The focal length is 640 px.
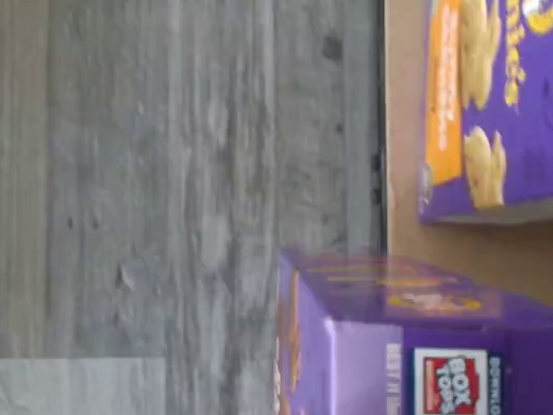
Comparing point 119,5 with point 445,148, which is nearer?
point 445,148

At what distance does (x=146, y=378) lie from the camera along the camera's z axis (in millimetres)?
427

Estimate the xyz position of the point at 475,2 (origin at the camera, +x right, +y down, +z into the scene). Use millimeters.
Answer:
(84, -86, 273)

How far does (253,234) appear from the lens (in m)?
0.44

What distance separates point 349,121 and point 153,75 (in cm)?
13.9

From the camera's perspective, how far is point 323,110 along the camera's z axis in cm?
44.3

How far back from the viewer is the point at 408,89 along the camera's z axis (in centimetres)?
37.7

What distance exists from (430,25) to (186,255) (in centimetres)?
21.2

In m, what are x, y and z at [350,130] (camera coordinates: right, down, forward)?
(0.051, -0.053, 0.443)

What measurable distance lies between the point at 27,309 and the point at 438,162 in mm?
284

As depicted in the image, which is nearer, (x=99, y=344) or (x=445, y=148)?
(x=445, y=148)

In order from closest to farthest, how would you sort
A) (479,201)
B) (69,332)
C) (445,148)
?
(479,201), (445,148), (69,332)

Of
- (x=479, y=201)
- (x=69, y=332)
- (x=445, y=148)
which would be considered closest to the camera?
(x=479, y=201)

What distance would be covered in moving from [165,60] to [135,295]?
0.533 ft

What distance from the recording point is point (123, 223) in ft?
1.42

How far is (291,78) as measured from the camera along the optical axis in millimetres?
444

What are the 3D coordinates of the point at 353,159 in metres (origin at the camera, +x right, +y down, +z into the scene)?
(0.053, -0.033, 0.442)

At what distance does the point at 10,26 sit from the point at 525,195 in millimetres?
368

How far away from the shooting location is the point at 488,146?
25.5cm

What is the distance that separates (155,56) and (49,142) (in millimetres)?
93

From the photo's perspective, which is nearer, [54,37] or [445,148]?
[445,148]

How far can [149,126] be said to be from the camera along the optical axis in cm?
43.8

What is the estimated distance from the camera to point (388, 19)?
1.247 ft
